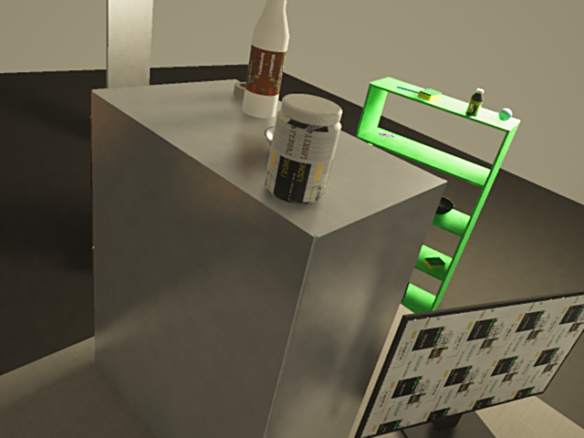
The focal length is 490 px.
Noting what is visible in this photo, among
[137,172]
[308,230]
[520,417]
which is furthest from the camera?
[520,417]

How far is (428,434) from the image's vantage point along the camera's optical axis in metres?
1.12

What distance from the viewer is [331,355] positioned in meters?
0.76

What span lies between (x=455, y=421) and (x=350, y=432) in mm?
252

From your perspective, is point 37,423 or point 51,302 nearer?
point 37,423

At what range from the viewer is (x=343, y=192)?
25.98 inches

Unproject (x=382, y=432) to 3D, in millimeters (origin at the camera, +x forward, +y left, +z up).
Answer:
(1014, -188, -444)

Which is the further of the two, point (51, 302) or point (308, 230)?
point (51, 302)

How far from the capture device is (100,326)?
104.8cm

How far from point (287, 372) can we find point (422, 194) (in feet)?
1.05

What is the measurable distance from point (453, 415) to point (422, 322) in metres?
0.38

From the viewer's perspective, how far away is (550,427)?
121.7cm

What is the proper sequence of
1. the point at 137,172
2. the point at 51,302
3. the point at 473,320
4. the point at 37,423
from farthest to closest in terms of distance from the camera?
the point at 51,302 > the point at 37,423 > the point at 473,320 > the point at 137,172

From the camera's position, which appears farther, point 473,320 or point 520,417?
point 520,417

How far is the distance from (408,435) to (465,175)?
5.002 feet

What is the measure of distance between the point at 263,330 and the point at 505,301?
519 millimetres

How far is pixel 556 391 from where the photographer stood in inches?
94.45

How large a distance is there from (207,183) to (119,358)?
553 mm

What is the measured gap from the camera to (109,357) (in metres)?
1.06

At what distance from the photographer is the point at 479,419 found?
118.3cm

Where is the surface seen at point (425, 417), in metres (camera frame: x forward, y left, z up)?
(1.047, -0.286, -0.425)

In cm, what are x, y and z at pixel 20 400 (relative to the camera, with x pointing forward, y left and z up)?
(100.8, 56.0, -37.3)

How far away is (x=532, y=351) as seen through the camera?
3.505 feet
